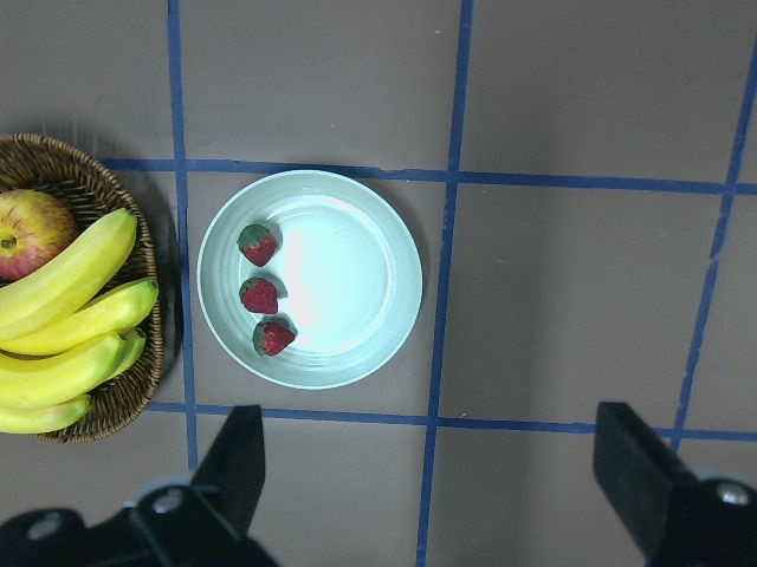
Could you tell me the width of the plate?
~19.8 centimeters

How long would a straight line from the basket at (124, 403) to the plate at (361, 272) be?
~25.2 centimeters

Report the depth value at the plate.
~49.8 centimeters

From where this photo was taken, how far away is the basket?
~51.2 centimeters

